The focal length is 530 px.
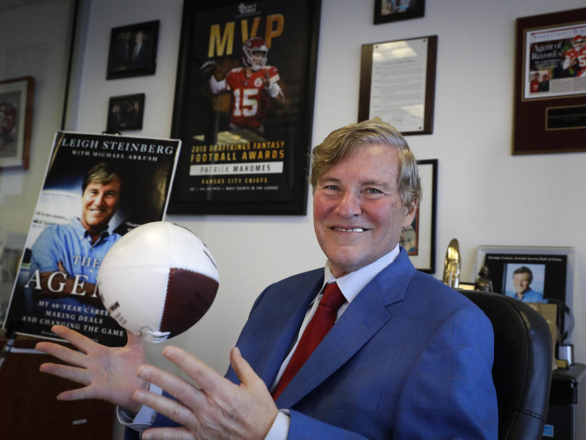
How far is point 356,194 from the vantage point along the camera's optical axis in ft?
4.25

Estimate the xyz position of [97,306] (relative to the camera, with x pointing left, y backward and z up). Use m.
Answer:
(0.84, -2.28, -0.37)

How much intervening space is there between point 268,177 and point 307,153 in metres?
0.22

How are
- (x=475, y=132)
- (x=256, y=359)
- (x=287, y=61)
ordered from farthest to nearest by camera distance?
(x=287, y=61)
(x=475, y=132)
(x=256, y=359)

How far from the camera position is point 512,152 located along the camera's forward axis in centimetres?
207

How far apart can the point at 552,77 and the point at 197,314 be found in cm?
169

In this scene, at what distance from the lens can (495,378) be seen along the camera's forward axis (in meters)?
1.09

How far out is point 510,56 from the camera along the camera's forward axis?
7.02 ft

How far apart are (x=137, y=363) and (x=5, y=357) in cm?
142

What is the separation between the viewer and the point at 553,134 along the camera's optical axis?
2.01 metres

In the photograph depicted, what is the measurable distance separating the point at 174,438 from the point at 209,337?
1829mm

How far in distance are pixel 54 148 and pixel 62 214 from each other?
34 centimetres

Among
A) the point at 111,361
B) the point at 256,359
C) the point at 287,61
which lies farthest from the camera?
the point at 287,61

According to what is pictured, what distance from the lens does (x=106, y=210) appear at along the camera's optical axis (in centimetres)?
238

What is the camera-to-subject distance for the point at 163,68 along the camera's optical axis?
116 inches

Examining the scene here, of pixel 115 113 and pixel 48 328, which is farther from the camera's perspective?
pixel 115 113

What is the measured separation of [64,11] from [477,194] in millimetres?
2589

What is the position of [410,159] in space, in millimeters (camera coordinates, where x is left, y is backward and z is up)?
(-289, -1309, 150)

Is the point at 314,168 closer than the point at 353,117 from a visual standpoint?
Yes

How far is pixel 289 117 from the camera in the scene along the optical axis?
8.36 ft

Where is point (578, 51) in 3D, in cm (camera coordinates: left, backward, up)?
(-108, -201, 64)

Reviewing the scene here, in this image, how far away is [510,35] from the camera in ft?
7.06

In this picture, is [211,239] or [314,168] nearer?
[314,168]
